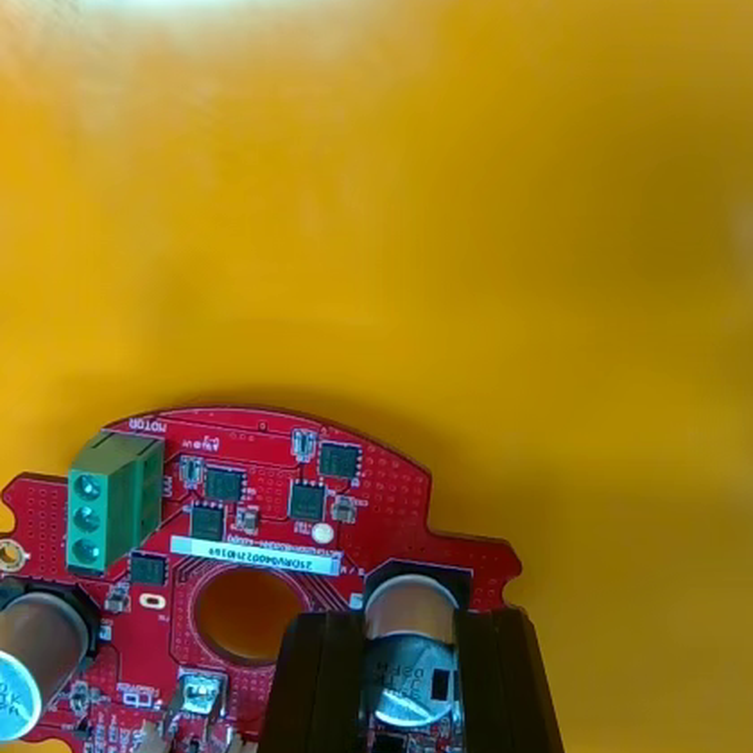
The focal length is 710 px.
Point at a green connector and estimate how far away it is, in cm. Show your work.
Position in the image: (115, 493)
Endpoints: (111, 564), (117, 435)
Apparent span = sqrt((117 - 111)^2 + (564 - 435)^2) = 129 px
Actual span: about 2.0 cm
Distance = focal length * actual span / apparent span = 710 * 2.0 / 129 = 11.0 cm
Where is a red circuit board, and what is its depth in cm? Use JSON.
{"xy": [144, 642], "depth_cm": 12.1}
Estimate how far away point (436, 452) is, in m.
0.127
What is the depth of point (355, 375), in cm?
12.2
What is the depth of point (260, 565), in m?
0.118
